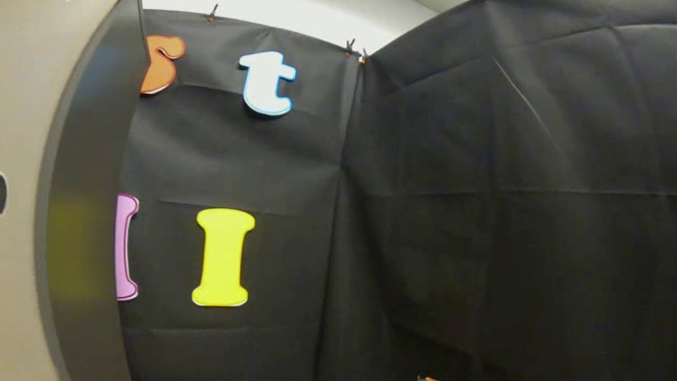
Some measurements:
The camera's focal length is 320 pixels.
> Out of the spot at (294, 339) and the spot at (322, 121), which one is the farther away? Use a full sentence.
Seen from the camera, of the spot at (294, 339) and the spot at (322, 121) the further one is the spot at (322, 121).
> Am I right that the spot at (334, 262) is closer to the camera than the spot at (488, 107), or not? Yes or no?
No.
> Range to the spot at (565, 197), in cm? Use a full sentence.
From where the picture was taken, the spot at (565, 197) is about 16.6 cm away.
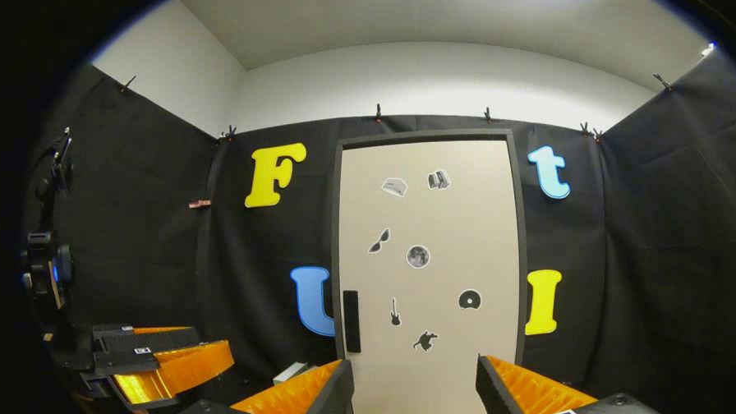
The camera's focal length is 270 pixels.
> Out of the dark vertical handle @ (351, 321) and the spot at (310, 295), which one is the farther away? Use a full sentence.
Seen from the camera, of the dark vertical handle @ (351, 321) and the spot at (310, 295) the further one is the spot at (310, 295).
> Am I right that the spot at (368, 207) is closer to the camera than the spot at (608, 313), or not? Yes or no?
Yes.
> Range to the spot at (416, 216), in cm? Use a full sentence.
From where the picture was taken, the spot at (416, 216) is about 51.0 cm away.
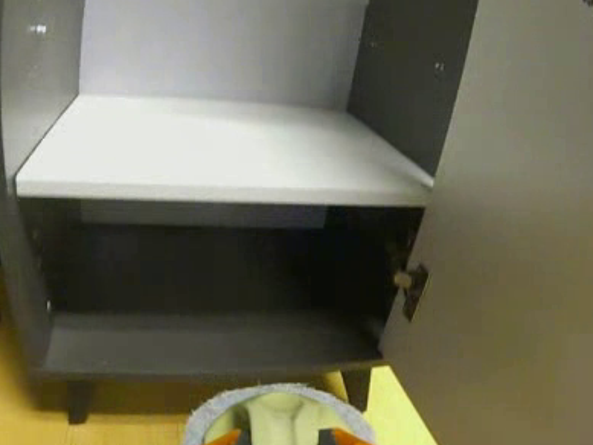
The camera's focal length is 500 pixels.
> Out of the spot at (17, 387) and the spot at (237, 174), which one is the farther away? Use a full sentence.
Seen from the camera, of the spot at (17, 387) and the spot at (237, 174) the further one is the spot at (17, 387).
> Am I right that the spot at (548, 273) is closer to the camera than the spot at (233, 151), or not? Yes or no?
Yes.
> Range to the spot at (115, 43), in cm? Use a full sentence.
From where the picture was taken, the spot at (115, 43) is about 53.5 cm away.
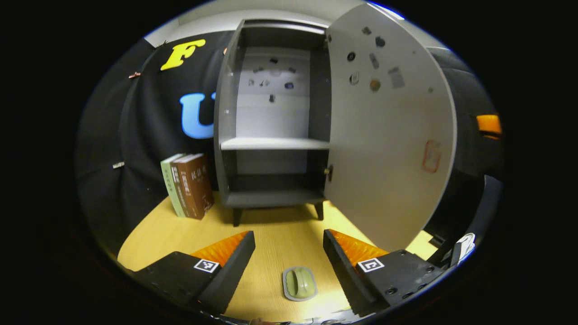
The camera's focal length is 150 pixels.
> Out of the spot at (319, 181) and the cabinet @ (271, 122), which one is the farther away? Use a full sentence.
Seen from the camera, of the spot at (319, 181) and the cabinet @ (271, 122) the further one is the cabinet @ (271, 122).
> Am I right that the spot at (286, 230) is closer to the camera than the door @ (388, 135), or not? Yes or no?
No.
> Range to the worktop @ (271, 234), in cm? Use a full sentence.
From where the picture was taken, the worktop @ (271, 234) is about 44.4 cm away.
